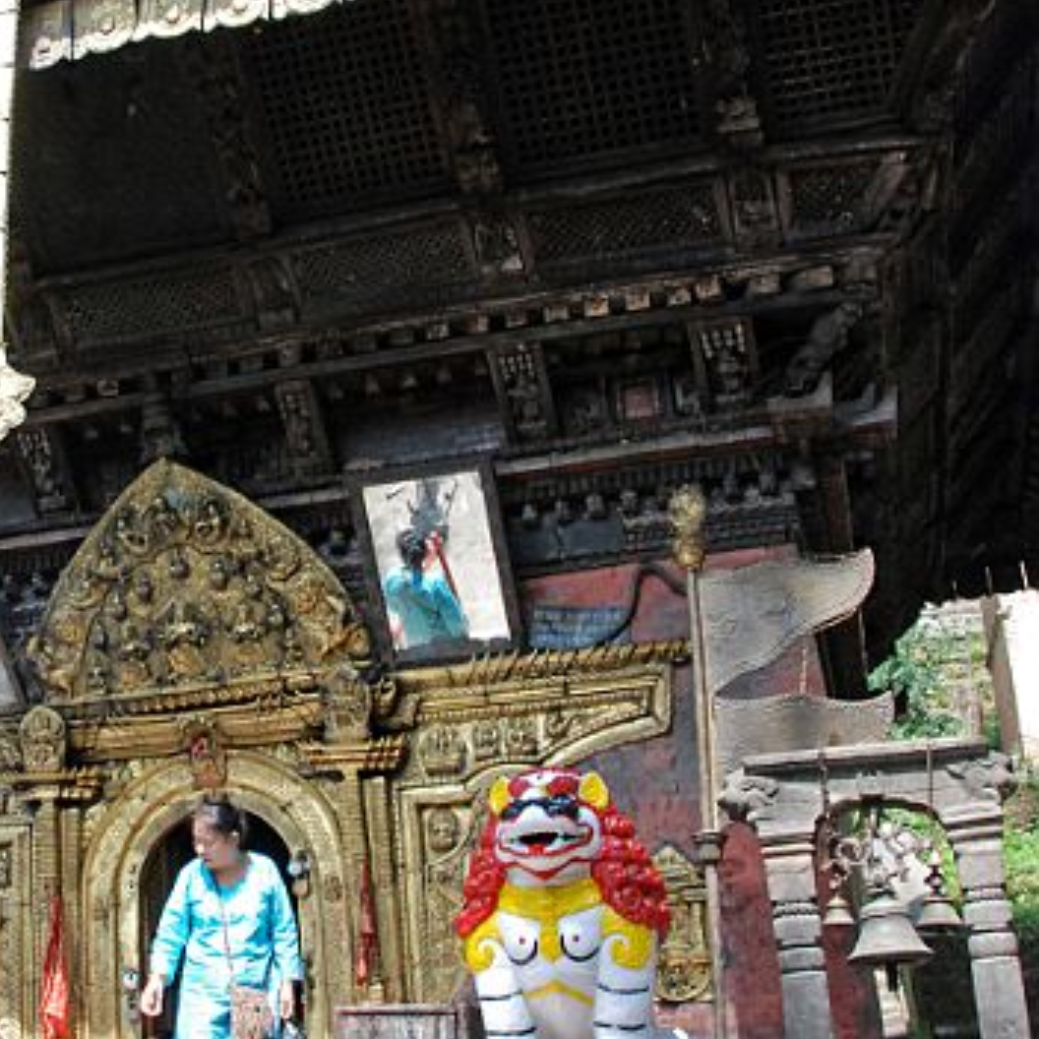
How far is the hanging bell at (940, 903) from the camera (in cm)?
751.6
